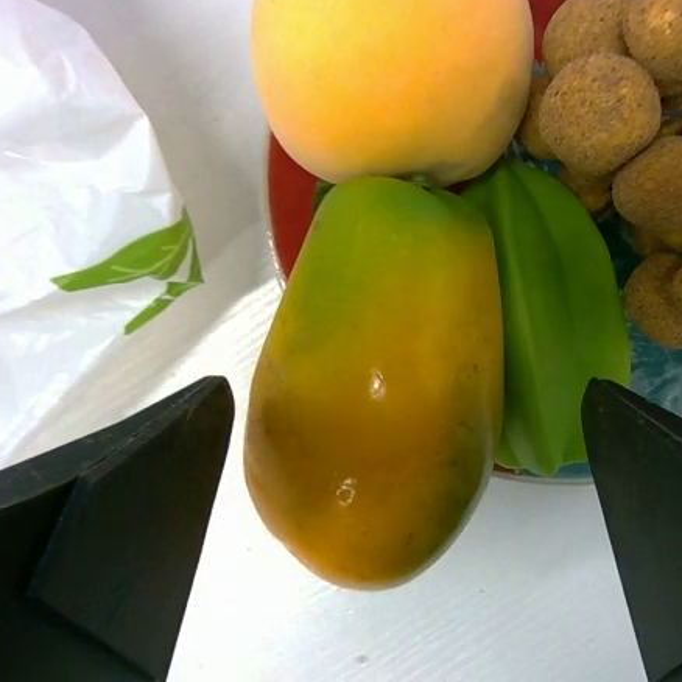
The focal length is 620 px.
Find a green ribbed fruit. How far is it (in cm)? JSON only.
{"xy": [559, 326], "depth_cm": 16.1}
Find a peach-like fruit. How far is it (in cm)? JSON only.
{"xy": [388, 52], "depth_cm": 13.1}
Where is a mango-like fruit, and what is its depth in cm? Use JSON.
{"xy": [382, 404], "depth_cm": 12.5}
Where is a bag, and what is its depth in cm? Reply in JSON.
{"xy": [22, 168], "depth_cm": 15.7}
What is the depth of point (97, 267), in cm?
16.1
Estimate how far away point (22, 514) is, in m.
0.07
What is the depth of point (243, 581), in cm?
22.6
